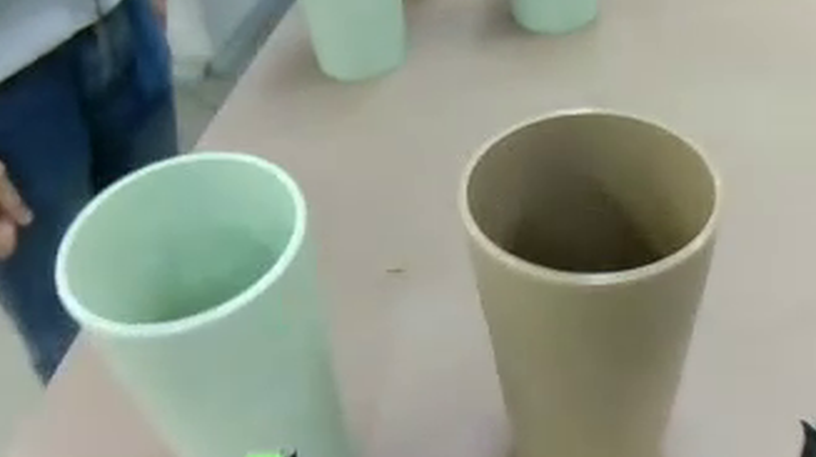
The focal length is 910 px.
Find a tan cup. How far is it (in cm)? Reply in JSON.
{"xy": [592, 298], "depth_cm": 26.8}
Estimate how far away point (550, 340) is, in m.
0.29
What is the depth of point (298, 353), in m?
0.31
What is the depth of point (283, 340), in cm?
29.3
